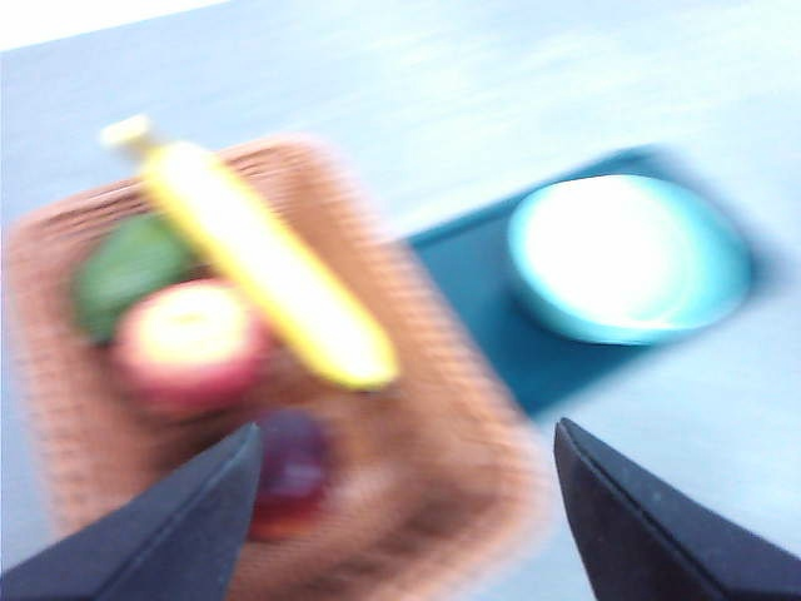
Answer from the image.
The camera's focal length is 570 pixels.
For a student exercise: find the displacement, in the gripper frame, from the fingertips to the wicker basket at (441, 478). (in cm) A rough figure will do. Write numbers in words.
Right: two centimetres / down: thirteen centimetres / forward: fifteen centimetres
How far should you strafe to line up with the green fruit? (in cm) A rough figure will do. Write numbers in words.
Left: fifteen centimetres
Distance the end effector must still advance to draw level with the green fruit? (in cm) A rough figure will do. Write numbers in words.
Twenty centimetres
